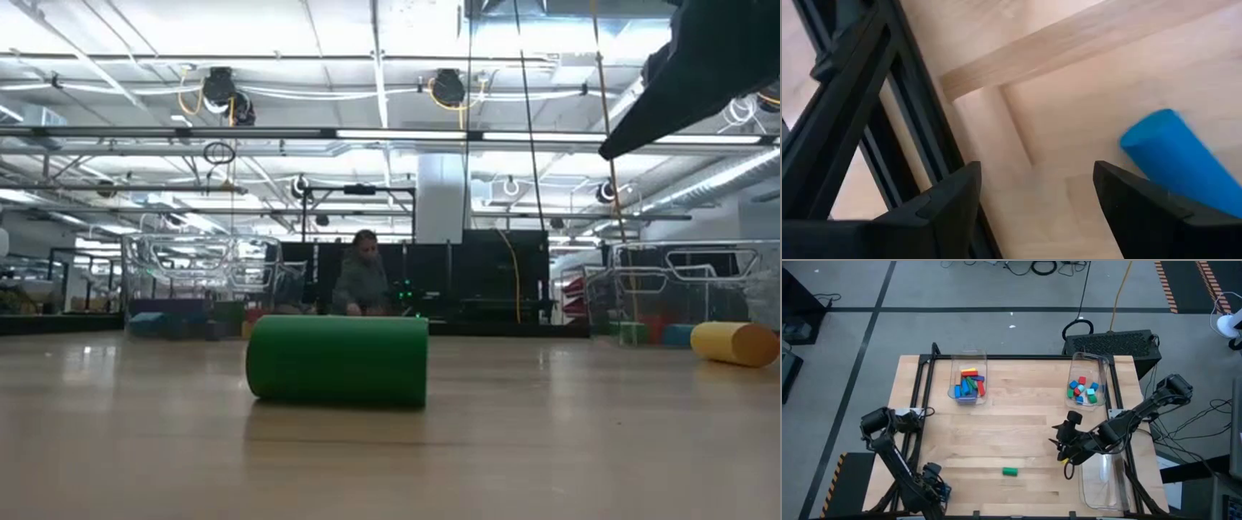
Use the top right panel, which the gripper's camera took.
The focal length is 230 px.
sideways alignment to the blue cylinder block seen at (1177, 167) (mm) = right: 72
